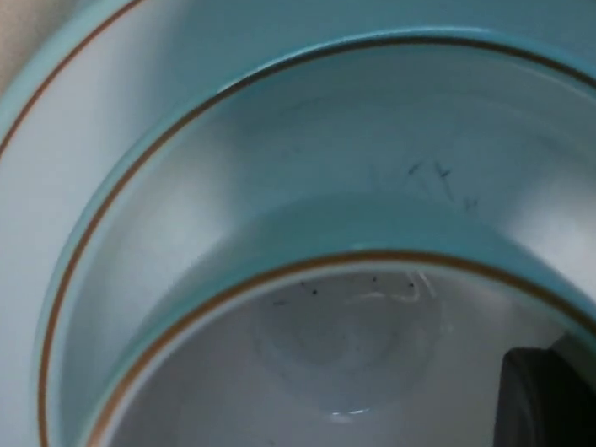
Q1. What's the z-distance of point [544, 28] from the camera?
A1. 15.4 centimeters

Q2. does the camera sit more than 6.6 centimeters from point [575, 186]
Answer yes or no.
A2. yes

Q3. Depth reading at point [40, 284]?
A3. 15.6 centimeters

